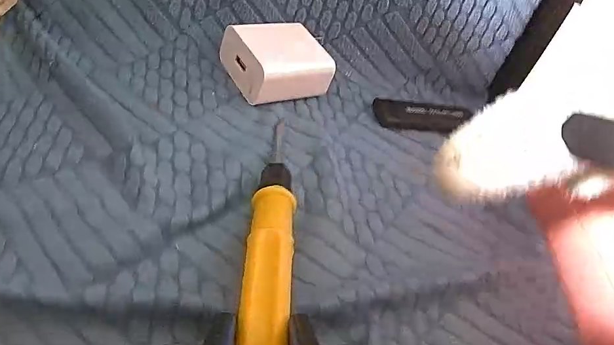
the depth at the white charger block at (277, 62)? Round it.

27 cm

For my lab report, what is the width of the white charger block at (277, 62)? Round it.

6 cm

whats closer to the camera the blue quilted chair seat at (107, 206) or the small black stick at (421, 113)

The blue quilted chair seat

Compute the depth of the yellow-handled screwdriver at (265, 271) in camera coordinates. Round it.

17 cm

